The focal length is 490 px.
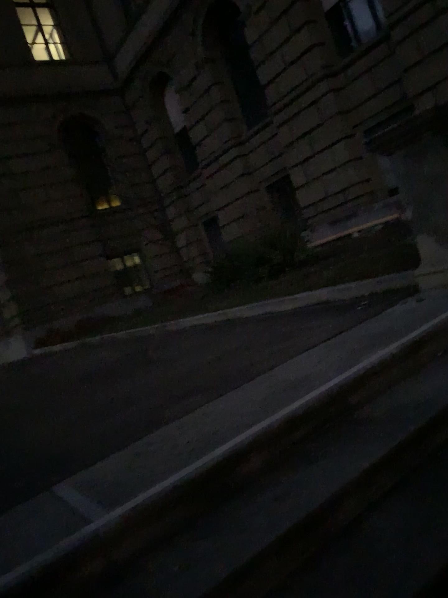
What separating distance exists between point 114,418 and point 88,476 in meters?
0.97

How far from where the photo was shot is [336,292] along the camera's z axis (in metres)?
4.28

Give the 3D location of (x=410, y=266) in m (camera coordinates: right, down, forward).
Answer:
(1.47, -0.21, 3.87)

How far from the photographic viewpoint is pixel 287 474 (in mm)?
1700

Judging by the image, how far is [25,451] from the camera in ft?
9.35

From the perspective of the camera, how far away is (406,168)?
124 inches

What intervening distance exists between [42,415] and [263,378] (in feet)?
7.30

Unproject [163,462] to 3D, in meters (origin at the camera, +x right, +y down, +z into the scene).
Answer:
(-0.22, 0.62, 1.81)

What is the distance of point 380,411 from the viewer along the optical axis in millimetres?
1958

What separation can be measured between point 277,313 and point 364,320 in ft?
5.36

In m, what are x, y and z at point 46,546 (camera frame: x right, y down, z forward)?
(-0.52, 0.74, 1.45)

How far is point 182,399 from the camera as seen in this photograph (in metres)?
2.75

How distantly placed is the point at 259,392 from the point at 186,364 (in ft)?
5.39

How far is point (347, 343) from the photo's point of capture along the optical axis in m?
2.61

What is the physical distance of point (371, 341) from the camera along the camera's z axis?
8.22 feet

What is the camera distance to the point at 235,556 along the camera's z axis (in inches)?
52.3
